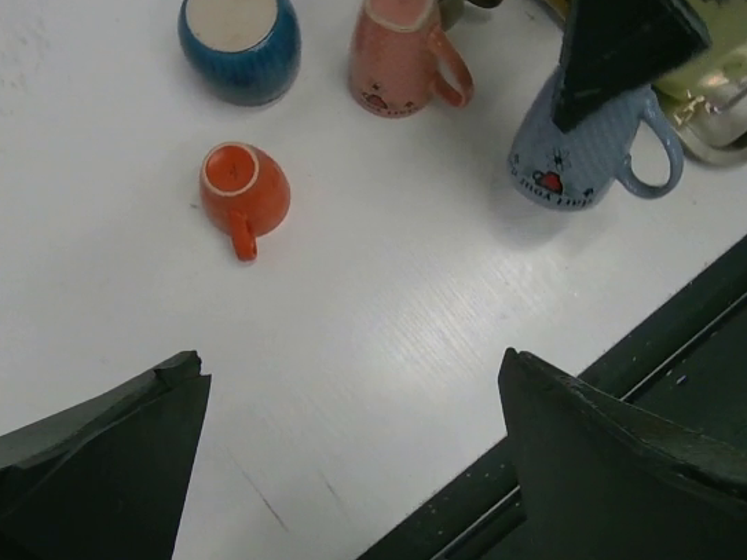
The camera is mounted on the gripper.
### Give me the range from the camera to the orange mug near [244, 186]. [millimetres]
349

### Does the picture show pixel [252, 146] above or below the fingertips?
Above.

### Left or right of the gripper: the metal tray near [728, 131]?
right

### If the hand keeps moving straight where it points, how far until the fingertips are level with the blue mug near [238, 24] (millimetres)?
289

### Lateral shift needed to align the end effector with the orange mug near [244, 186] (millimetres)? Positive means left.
+73

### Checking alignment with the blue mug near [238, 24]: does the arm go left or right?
left

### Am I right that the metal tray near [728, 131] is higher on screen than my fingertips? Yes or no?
Yes.

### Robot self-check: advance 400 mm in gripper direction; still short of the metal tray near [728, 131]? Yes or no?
No.

